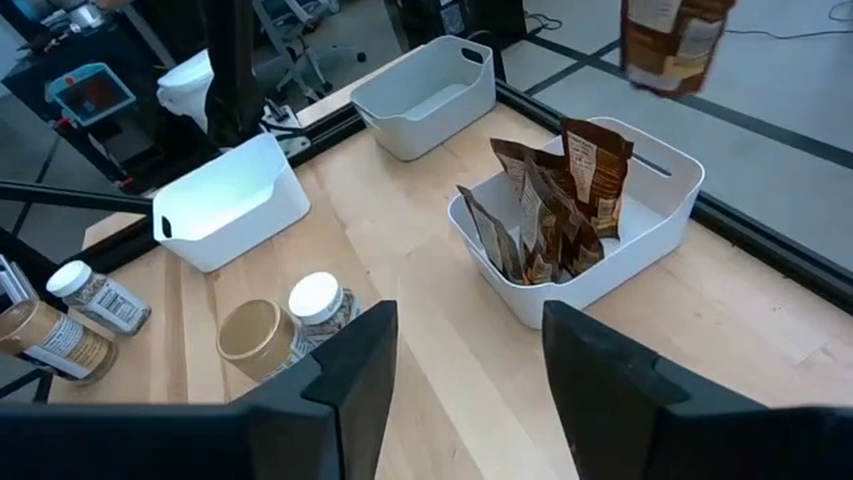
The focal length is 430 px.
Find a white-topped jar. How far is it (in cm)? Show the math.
Pixel: (89, 292)
Opposite edges: (87, 317), (110, 279)
Span in the image = sqrt((110 - 87)^2 + (317 - 279)^2) = 44 px
Real span: about 5.1 cm
Distance = focal length * real span / span in the image = 430 * 5.1 / 44 = 49.8 cm
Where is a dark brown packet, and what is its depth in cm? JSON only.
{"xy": [501, 248], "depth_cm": 35.1}
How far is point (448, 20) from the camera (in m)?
2.153
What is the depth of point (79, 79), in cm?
221.7
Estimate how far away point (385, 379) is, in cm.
8.6
